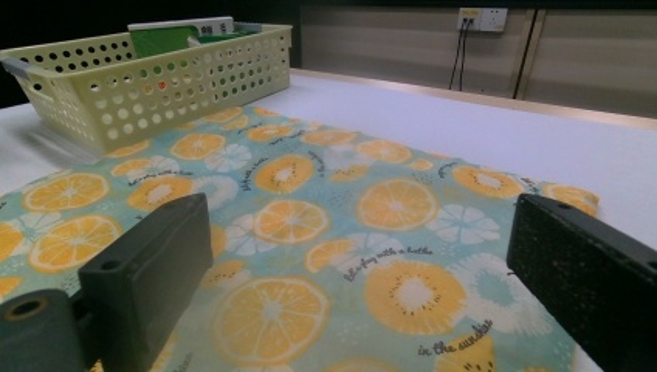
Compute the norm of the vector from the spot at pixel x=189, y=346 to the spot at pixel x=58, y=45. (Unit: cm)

46.0

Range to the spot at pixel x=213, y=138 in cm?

33.1

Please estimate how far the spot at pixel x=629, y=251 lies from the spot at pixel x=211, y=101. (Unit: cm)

40.1

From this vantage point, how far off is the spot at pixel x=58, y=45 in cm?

41.7

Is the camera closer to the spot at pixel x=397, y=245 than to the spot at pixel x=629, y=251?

nope

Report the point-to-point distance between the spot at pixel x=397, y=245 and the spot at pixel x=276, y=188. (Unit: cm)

10.6

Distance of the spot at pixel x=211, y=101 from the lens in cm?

39.6

